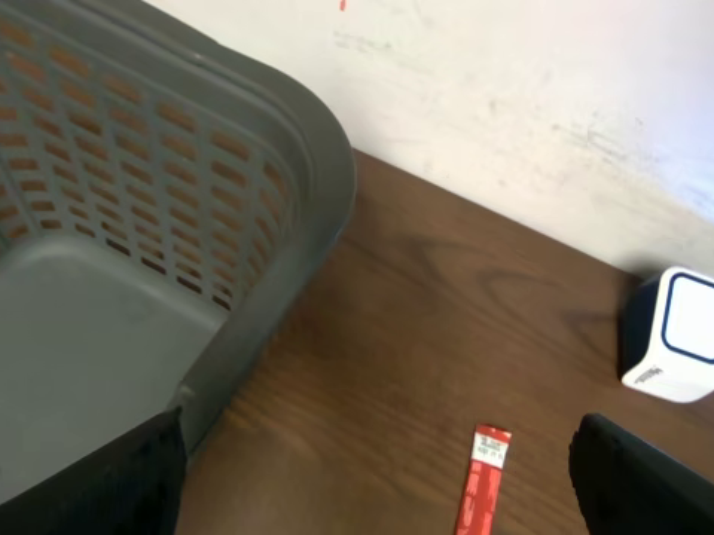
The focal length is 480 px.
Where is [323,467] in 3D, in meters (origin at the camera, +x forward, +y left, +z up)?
(0.418, 0.029, -0.173)

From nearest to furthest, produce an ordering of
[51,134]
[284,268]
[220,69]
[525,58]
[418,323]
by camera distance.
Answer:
[284,268]
[220,69]
[51,134]
[525,58]
[418,323]

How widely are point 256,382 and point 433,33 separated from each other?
369 millimetres

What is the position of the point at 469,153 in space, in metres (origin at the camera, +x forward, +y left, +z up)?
(0.552, -0.130, 0.131)

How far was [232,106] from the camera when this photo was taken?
25.3 centimetres

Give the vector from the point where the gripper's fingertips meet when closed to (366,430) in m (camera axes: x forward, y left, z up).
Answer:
(0.345, -0.006, -0.115)

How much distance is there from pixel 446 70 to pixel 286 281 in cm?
37.8

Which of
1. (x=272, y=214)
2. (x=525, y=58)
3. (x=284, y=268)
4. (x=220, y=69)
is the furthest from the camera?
(x=525, y=58)

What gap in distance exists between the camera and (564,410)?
19.15 inches

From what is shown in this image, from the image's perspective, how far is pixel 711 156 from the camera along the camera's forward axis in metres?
0.443

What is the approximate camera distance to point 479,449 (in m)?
0.448

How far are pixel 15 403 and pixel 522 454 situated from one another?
0.436 meters

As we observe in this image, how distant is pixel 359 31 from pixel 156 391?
1.279ft

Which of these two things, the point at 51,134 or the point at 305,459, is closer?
the point at 51,134

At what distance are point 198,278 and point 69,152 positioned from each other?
132 millimetres

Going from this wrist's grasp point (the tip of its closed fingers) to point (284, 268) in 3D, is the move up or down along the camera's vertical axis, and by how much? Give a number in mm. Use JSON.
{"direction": "up", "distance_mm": 33}

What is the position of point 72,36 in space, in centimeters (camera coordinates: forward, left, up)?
(26.5, 15.3, 12.5)

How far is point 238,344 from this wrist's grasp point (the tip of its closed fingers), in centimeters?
9.0

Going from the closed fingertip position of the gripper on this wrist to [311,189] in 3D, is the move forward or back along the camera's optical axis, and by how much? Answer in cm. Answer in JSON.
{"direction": "forward", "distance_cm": 12.2}

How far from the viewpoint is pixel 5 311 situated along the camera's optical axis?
0.410m

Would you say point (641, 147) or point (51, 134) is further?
point (641, 147)

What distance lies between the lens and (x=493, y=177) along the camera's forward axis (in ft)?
1.855

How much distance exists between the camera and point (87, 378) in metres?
0.399

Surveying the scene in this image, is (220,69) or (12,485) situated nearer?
(220,69)

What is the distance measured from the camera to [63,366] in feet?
1.311

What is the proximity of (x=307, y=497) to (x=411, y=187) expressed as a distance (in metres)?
0.363

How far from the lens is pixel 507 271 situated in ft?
1.839
